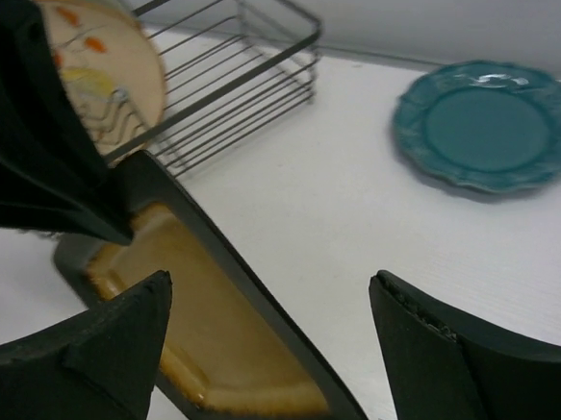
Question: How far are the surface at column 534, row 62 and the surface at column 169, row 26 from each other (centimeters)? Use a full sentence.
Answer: Measured in 3D, the distance from the surface at column 534, row 62 to the surface at column 169, row 26 is 58.4 centimetres.

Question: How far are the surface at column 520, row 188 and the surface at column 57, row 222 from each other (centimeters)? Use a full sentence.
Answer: Measured in 3D, the distance from the surface at column 520, row 188 to the surface at column 57, row 222 is 38.9 centimetres.

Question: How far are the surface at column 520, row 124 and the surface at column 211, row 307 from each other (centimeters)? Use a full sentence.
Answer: Measured in 3D, the distance from the surface at column 520, row 124 to the surface at column 211, row 307 is 39.7 centimetres.

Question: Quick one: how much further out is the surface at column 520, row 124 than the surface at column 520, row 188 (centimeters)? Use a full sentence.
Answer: Depth-wise, the surface at column 520, row 124 exceeds the surface at column 520, row 188 by 5.8 centimetres.

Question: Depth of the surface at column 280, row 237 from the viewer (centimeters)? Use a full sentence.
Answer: Along the camera's viewing axis, the surface at column 280, row 237 is 40.4 centimetres out.

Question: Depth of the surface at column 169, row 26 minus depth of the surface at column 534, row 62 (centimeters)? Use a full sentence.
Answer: The extra depth of the surface at column 169, row 26 over the surface at column 534, row 62 is 19.1 centimetres.

